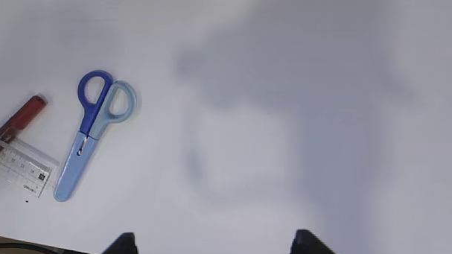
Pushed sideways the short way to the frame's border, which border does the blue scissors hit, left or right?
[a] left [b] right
[a] left
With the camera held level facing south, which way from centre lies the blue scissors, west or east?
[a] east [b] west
[a] east
